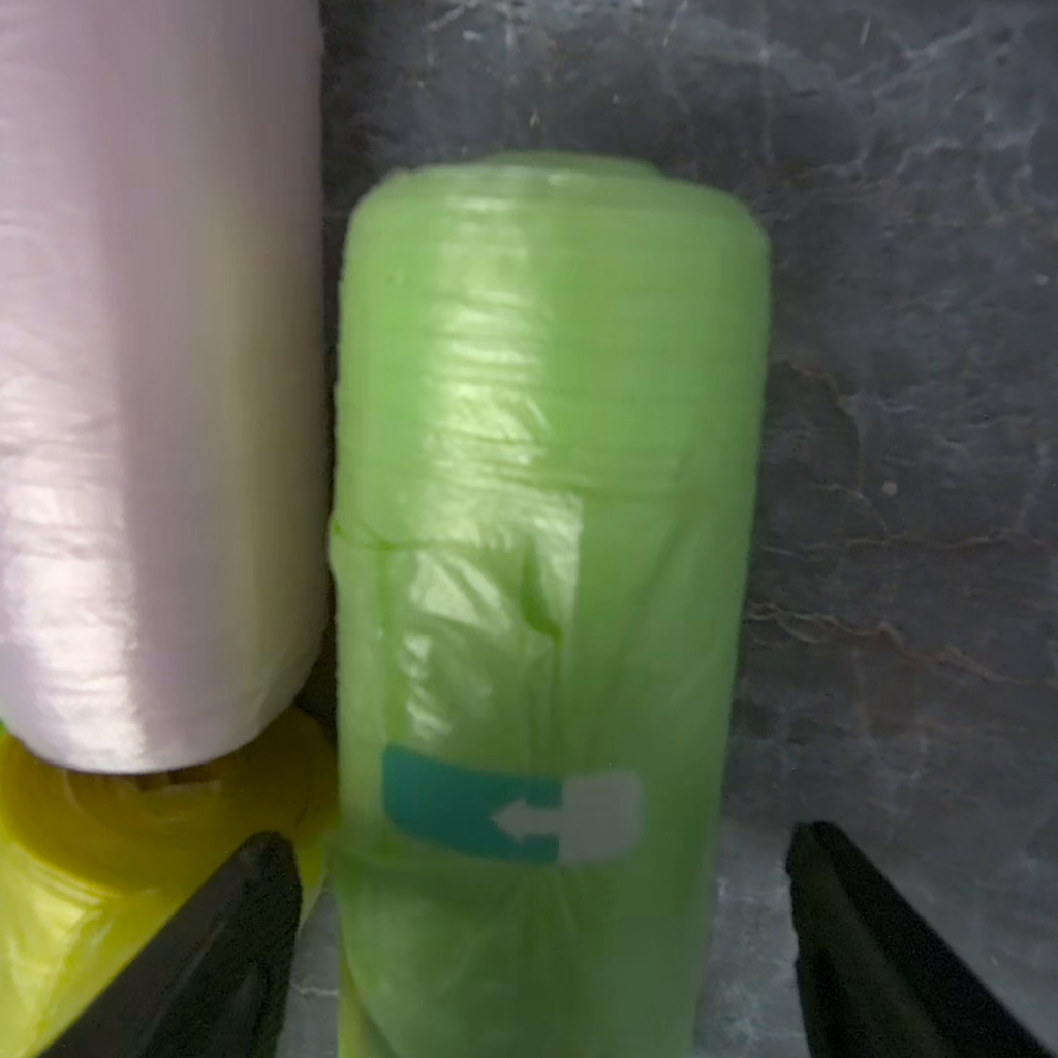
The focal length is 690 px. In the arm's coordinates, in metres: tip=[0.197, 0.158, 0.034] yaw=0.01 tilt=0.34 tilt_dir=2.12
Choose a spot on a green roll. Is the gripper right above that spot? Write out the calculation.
Green roll: at (549, 493)
Spot straight below the gripper: (540, 888)
Error right in the picture ≈ 0.004 m
Error up in the picture ≈ 0.055 m
Picture right, in the arm's axes = (cos(yaw), sin(yaw)) = (cos(0.01), sin(0.01)) = (1.000, 0.010)
Picture up, in the arm's axes = (-sin(yaw), cos(yaw)) = (-0.010, 1.000)
Move = error right × picture right + error up × picture up = 0.004 × (1.000, 0.010) + 0.055 × (-0.010, 1.000) = (0.003, 0.055) m
Target = tip + move = (0.197, 0.158) + (0.003, 0.055) = (0.200, 0.213) m
Distance to move = √(0.003² + 0.055²) = 0.055 m
Lined up (within 0.02 m)? 0.055 ≥ 0.02, so no
